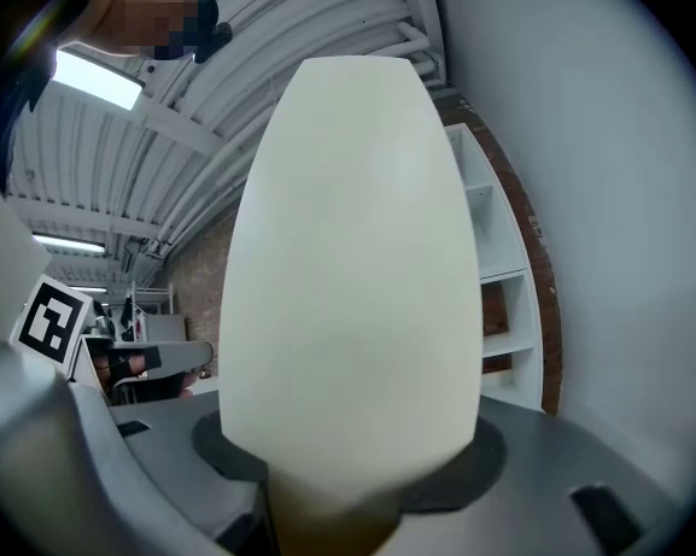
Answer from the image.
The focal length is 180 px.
Roughly how far is the point at [187, 262] from the point at [192, 245] in the actual scene?
=> 26 centimetres
Which has the lower depth value, the point at [193, 314] or the point at [503, 293]?
=> the point at [503, 293]
What is the distance between the camera and the point at [187, 262]?
=> 213 centimetres
dist the point at [193, 314] to the point at [179, 262]?
=> 111 centimetres
